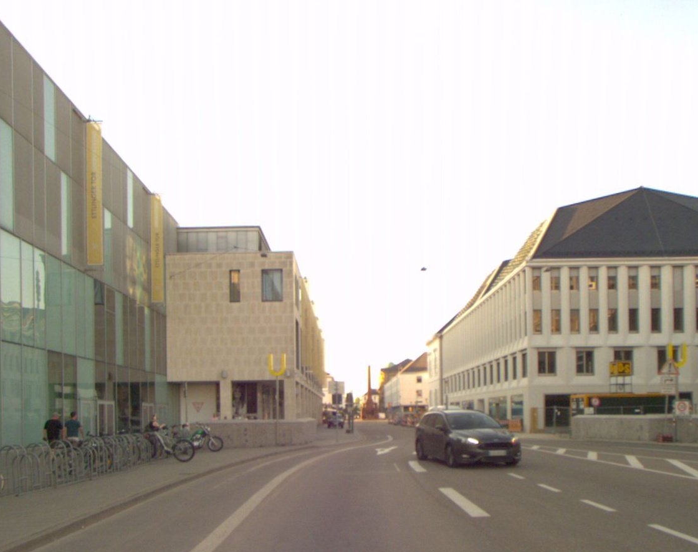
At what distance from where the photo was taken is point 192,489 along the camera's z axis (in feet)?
39.4

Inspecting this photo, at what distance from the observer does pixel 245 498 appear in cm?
1032

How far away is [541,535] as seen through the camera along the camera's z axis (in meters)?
6.55

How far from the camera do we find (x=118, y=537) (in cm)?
722

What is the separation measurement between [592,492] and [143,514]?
7.99 meters

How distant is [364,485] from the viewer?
11626 millimetres

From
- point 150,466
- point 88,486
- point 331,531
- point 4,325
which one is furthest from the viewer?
point 4,325

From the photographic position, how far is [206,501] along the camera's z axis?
1024cm

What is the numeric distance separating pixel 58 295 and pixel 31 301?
2.53 metres

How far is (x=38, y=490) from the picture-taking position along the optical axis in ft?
39.4

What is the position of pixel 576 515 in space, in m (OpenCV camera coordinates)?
(3.33, 3.46, 7.81)

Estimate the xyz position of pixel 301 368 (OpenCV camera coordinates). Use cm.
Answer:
(-414, 792, 4793)

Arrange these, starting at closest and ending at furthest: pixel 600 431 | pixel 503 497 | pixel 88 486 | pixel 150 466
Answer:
pixel 503 497 < pixel 88 486 < pixel 150 466 < pixel 600 431

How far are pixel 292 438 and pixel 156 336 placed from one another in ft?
64.2

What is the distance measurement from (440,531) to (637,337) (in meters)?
42.4

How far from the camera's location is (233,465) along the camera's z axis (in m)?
16.3

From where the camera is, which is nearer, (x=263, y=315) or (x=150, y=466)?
(x=150, y=466)

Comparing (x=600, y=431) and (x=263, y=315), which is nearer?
(x=600, y=431)

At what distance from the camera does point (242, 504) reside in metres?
9.50

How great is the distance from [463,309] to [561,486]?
66123mm

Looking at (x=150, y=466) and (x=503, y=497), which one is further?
(x=150, y=466)

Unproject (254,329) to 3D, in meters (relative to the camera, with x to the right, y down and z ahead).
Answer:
(-7.36, 4.20, 43.74)

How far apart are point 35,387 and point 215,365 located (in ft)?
62.9
